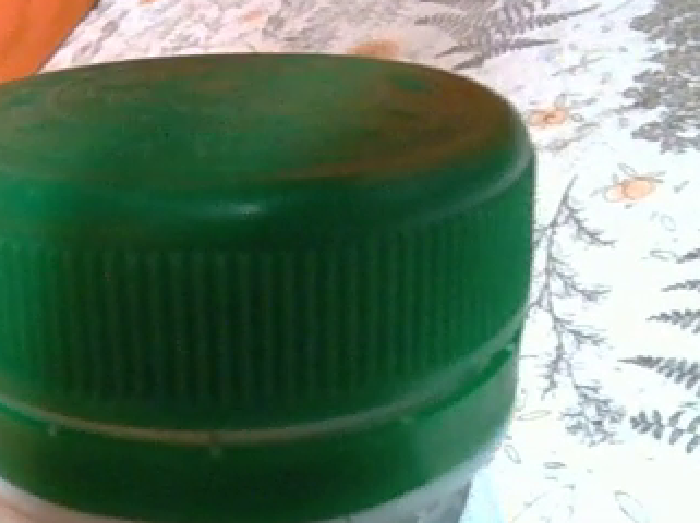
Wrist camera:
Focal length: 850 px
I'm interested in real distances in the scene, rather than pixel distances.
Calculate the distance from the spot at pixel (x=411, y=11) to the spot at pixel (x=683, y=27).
15.6 centimeters
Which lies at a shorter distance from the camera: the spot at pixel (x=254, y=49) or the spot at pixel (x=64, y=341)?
the spot at pixel (x=64, y=341)
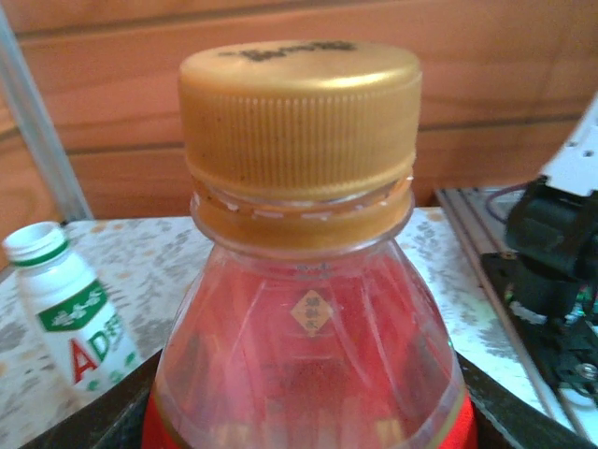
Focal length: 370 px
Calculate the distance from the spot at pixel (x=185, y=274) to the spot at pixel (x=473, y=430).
51.7 centimeters
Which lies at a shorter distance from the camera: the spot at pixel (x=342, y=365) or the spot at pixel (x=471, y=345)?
the spot at pixel (x=342, y=365)
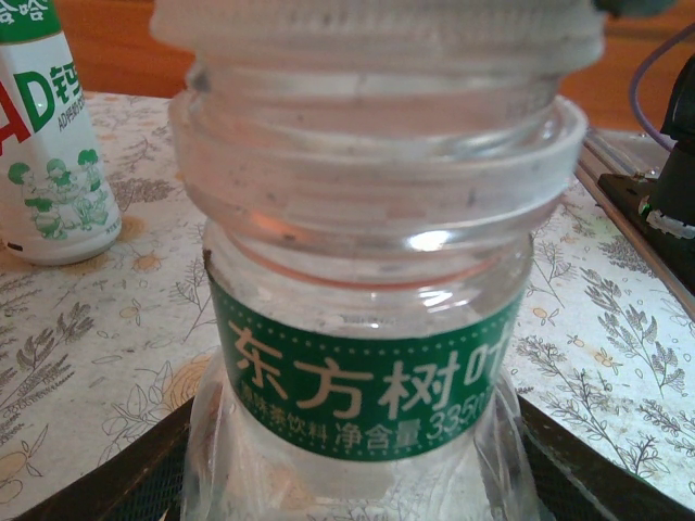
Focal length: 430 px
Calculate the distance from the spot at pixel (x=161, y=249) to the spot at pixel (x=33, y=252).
7.1 centimeters
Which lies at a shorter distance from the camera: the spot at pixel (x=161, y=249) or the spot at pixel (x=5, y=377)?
the spot at pixel (x=5, y=377)
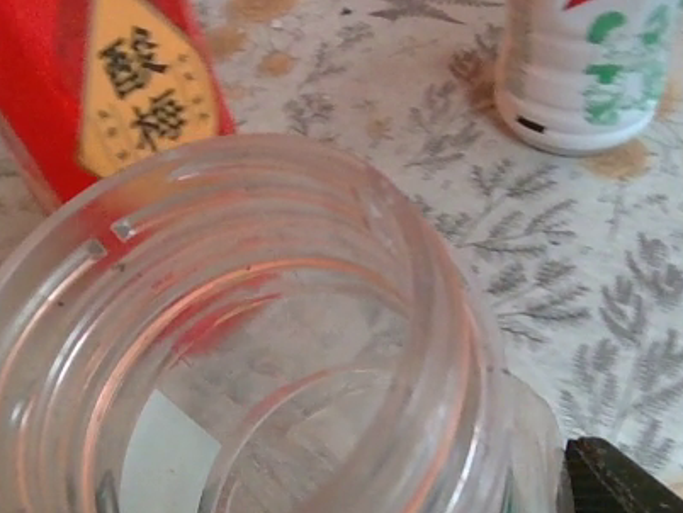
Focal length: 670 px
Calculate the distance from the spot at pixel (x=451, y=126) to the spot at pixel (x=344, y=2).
11.3 centimeters
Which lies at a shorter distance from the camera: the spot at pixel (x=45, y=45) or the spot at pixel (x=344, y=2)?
the spot at pixel (x=45, y=45)
